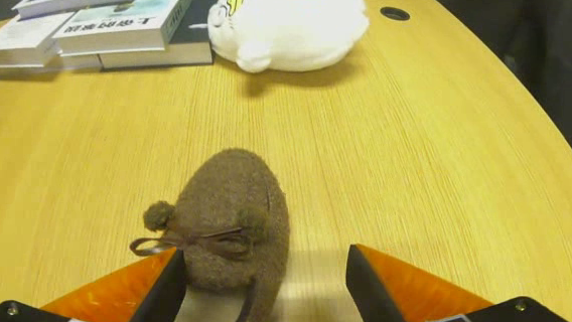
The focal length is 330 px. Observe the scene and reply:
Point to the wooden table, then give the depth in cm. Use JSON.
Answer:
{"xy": [448, 154], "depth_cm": 30.5}

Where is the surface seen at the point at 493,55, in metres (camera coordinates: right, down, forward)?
(0.336, -0.179, 0.426)

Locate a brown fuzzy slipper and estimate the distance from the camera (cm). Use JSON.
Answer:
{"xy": [227, 234], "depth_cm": 18.1}

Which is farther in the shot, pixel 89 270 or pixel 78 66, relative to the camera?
pixel 78 66

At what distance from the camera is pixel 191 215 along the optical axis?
195 millimetres

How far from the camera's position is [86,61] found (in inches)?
14.71

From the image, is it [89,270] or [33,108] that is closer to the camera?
[89,270]

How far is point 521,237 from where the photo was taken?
0.243m

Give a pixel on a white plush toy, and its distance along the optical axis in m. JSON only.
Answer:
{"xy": [289, 21], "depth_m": 0.326}

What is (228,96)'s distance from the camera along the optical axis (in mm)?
355

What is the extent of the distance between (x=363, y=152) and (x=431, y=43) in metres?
0.276

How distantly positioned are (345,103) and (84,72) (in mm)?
350

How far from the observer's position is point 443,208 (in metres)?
0.268

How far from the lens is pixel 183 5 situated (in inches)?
16.09

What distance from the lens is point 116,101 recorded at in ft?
1.135

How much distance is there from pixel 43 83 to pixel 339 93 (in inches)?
16.01

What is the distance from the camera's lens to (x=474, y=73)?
0.392 meters

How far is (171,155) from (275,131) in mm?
105

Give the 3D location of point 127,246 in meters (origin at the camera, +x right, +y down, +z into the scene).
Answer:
(-0.127, 0.083, 0.241)

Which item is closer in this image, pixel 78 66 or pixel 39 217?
pixel 39 217
